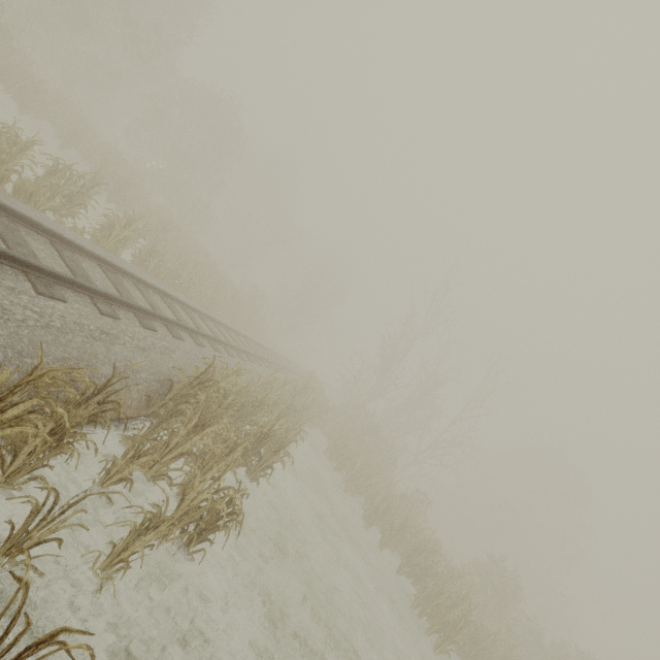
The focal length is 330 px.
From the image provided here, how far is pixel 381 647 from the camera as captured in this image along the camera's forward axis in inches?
316

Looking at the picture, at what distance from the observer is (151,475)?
522 cm

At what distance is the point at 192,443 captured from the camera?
17.2 feet

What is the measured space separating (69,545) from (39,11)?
2986cm

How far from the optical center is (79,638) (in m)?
3.31

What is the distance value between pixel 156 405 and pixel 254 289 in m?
23.0

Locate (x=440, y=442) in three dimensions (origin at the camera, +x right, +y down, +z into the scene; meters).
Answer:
(9.54, 9.71, 28.39)

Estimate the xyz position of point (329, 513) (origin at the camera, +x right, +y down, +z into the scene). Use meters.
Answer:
(-0.02, 6.56, 11.83)

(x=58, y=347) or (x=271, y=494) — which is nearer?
(x=58, y=347)

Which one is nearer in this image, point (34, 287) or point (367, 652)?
point (34, 287)

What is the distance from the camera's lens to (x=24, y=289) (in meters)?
4.71

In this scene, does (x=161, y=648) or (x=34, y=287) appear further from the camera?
(x=34, y=287)

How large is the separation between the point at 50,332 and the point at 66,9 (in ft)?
81.5

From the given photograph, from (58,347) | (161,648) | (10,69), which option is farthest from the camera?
(10,69)

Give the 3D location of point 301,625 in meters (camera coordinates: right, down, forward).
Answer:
(-0.54, 5.60, 6.25)

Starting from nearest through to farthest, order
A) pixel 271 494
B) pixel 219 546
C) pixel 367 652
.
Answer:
pixel 219 546, pixel 367 652, pixel 271 494

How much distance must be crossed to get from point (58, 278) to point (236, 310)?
1468cm

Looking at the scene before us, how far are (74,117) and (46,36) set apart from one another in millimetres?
10599

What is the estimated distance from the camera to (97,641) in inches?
134
